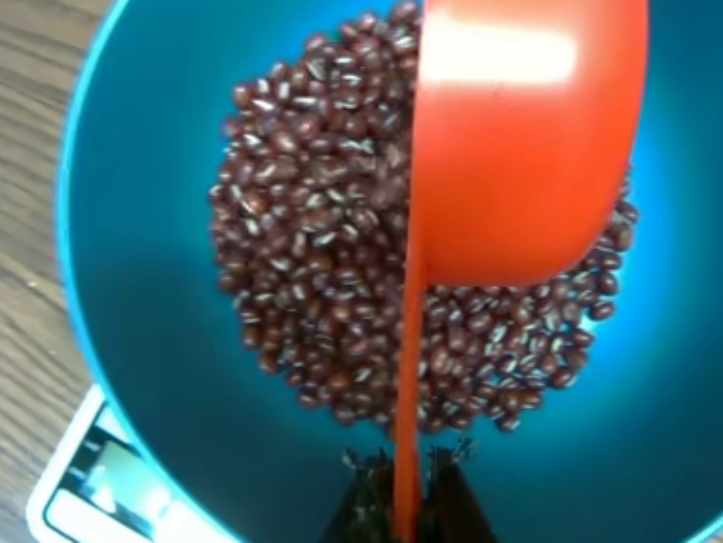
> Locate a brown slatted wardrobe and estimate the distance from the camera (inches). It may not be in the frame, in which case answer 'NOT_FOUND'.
NOT_FOUND
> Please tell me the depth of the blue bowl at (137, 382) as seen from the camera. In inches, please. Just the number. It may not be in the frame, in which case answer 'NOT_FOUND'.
5.2
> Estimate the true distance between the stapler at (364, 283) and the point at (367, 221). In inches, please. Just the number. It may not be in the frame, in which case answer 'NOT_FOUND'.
NOT_FOUND
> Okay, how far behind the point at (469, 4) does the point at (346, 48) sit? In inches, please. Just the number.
3.5
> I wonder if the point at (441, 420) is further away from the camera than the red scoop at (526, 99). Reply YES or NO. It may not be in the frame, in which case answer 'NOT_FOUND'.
YES.
